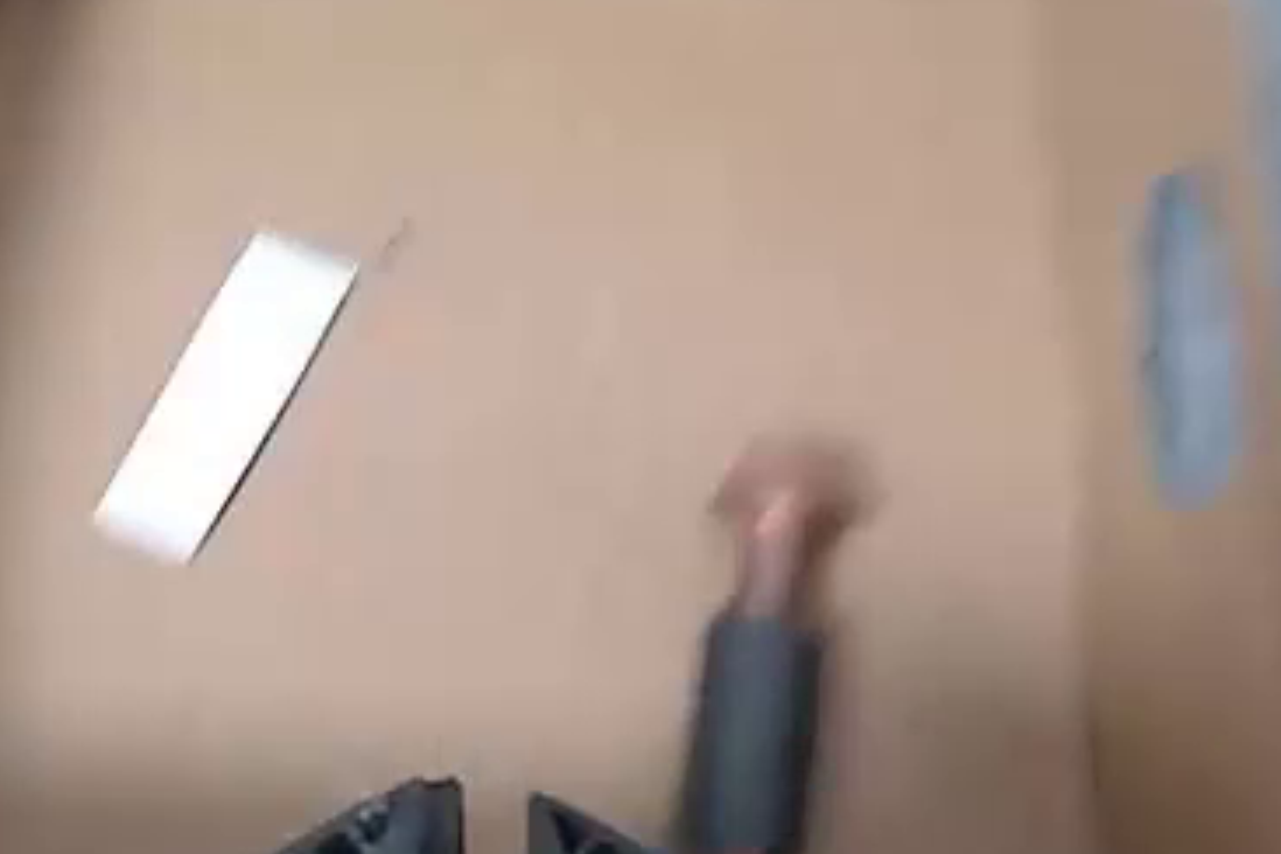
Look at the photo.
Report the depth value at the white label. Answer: 24.3cm
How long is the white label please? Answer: 5.5cm
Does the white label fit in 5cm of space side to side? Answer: Yes
